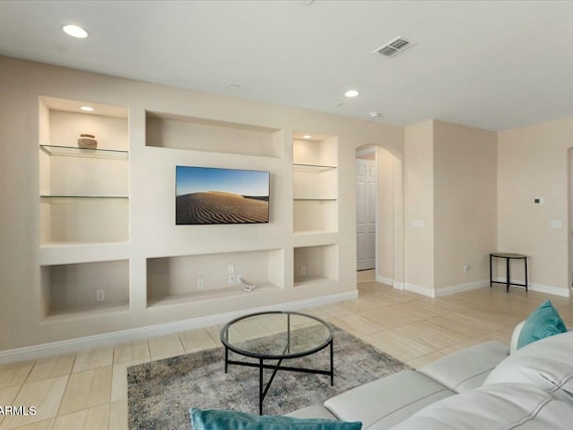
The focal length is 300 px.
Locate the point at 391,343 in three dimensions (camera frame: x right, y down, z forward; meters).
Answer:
(1.07, 1.31, 3.11)

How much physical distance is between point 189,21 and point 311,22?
0.90 meters

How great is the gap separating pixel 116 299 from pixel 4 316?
0.97 m

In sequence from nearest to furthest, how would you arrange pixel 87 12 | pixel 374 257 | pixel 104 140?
pixel 87 12 < pixel 104 140 < pixel 374 257

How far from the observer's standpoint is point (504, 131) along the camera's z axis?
17.8 feet

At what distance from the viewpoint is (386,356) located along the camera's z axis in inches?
111

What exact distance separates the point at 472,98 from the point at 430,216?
1773 mm

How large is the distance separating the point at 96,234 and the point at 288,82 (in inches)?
107

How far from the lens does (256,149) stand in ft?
13.9

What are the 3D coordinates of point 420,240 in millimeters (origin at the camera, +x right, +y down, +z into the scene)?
(2174, 409, 4946)

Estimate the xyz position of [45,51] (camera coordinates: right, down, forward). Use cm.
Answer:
(-211, -143, 268)

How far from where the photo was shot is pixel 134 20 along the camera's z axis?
2.24 m

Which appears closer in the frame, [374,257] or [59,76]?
[59,76]

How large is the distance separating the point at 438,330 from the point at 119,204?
3.91 metres

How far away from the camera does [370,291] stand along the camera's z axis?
5111 mm

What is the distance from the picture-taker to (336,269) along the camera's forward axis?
14.9 feet

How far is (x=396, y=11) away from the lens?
2118 millimetres

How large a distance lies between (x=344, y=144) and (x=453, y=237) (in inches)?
93.5

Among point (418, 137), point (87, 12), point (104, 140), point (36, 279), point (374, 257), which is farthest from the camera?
point (374, 257)

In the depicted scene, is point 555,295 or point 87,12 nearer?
point 87,12

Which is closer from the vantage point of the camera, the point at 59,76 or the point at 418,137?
the point at 59,76

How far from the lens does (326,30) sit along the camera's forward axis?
2.36 metres

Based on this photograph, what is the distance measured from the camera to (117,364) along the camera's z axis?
2.74 m
